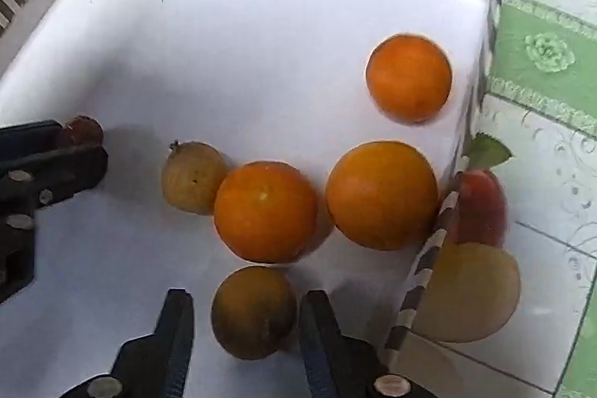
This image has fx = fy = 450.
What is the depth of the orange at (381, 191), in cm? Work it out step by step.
Actual size ≈ 3.1 cm
Edge pixels: (381, 141), (381, 250)
Apparent size = 250 - 141 = 109 px
Depth = focal length × actual size / apparent size = 450 × 3.1 / 109 = 12.8 cm
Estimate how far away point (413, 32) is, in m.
0.166
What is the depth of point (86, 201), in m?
0.173
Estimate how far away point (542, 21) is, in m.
0.155
